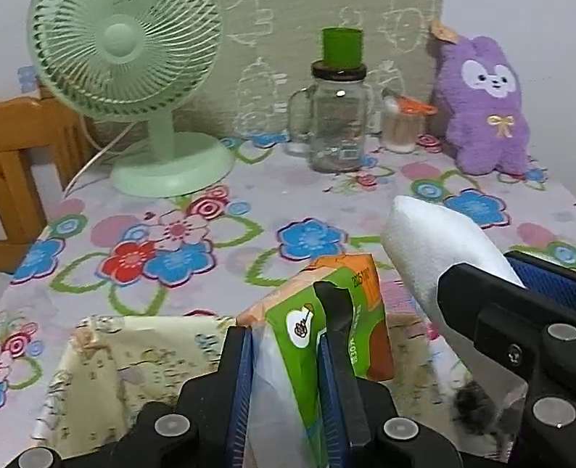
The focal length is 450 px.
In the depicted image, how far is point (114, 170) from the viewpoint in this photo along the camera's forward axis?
58.1 centimetres

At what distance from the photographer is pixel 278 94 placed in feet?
2.216

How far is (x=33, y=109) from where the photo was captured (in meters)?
0.609

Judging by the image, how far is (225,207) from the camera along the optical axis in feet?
1.727

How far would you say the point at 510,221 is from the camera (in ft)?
1.632

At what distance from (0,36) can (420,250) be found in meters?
0.742

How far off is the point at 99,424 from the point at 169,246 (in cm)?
25.6

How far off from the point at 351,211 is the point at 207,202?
17.3 centimetres

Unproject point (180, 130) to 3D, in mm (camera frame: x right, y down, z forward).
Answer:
(-173, -167, 698)

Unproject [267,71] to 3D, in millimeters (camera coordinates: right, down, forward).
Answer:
(-31, -249, 654)

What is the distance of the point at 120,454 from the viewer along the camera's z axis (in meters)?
0.068

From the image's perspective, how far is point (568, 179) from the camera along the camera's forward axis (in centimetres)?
79.1

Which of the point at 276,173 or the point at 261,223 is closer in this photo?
the point at 261,223

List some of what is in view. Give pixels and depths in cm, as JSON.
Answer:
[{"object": "green desk fan", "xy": [131, 53], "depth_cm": 40.3}, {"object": "cream fabric storage box", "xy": [131, 358], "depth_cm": 25.1}, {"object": "purple plush rabbit", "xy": [483, 104], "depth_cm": 57.3}, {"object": "small container", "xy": [403, 125], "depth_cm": 62.9}]

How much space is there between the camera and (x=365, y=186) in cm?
56.4

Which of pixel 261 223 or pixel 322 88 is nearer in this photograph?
pixel 261 223

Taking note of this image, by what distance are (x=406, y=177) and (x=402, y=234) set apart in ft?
1.553

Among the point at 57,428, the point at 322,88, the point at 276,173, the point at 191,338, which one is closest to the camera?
the point at 57,428
